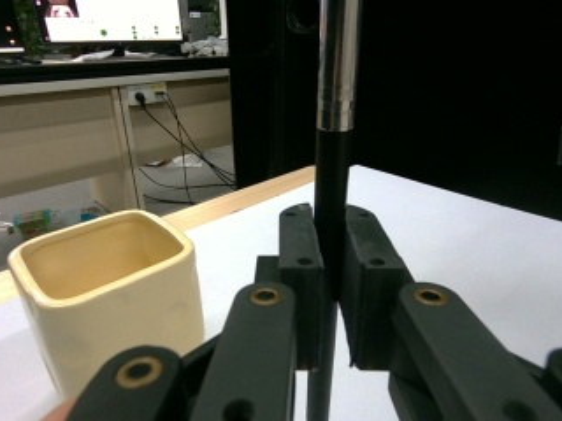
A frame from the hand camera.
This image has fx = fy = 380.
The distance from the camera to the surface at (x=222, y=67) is 129.4cm.
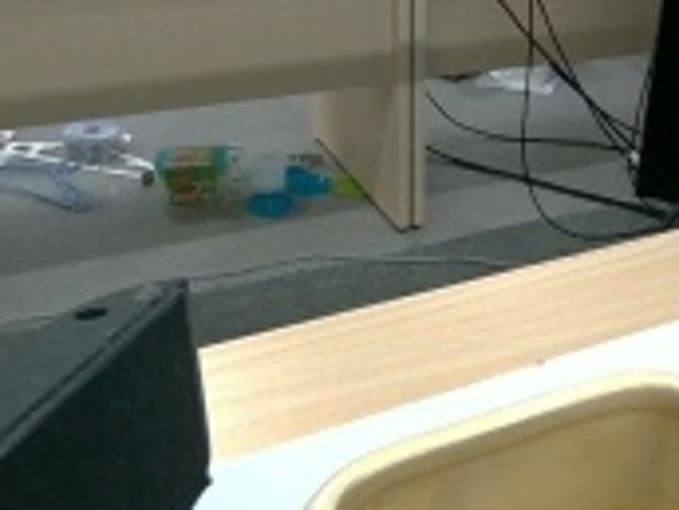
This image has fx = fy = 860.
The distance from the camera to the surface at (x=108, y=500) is 8.1cm.
